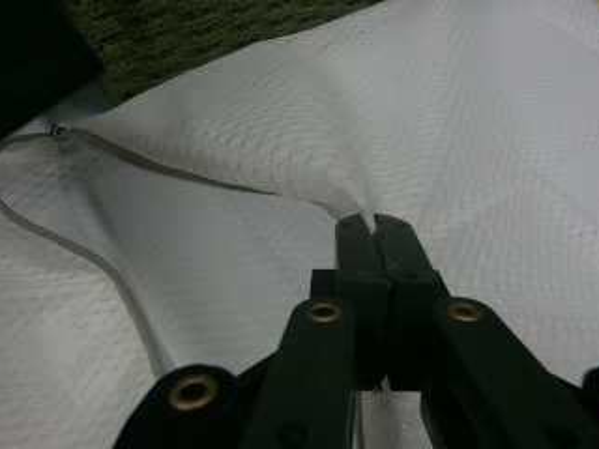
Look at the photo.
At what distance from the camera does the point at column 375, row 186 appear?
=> around 22.9 centimeters
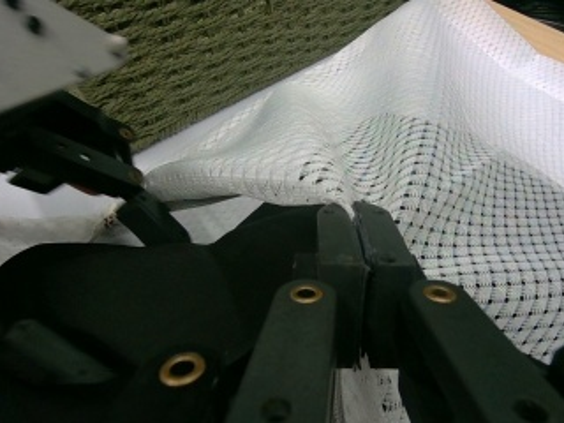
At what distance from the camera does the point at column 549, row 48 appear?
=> around 35.6 centimeters
